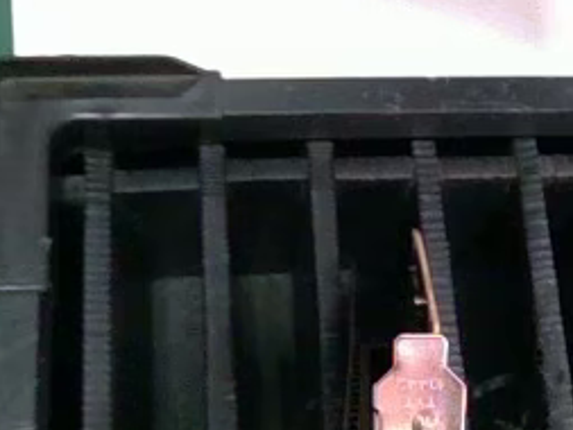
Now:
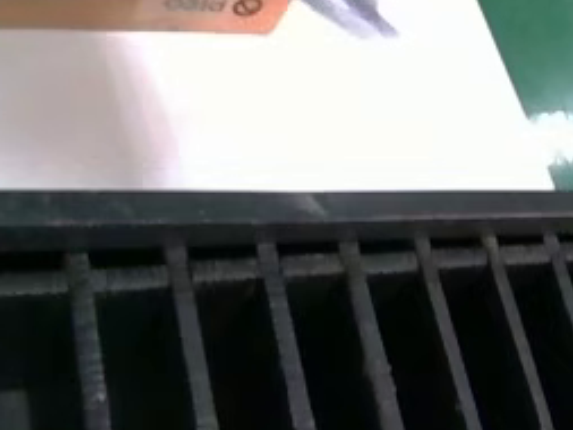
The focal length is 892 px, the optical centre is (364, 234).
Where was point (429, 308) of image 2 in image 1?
out of view
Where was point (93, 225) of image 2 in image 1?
[548, 112]
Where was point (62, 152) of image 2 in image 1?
[478, 35]
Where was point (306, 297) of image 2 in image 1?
out of view
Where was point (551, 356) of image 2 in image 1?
out of view
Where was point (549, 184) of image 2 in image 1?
out of view
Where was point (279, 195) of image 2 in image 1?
out of view
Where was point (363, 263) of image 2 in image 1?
out of view
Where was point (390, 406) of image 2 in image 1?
out of view
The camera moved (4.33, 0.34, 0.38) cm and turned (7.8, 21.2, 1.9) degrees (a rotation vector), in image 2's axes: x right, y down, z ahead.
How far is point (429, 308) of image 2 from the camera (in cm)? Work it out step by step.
In image 1: out of view, so can't triangulate
Estimated depth ≈ 40.7 cm
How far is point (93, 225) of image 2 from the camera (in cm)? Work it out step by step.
In image 1: (548, 112)
Lens distortion: small
Corrected for the turn = (548, 112) rotated by (-7.8, -21.2, -1.9) degrees = (211, 235)
Parallax in x = 211 - 93 = 118 px
Pixels from centre = 211 - 364 = -153 px
Depth = (focal length * move right - pixels from centre * move ahead) / parallax = (892 * 4.33 - (-153) * 0.38) / 118 = (3862.36 - (-58.14)) / 118 = 3920.5 / 118 = 33.2 cm
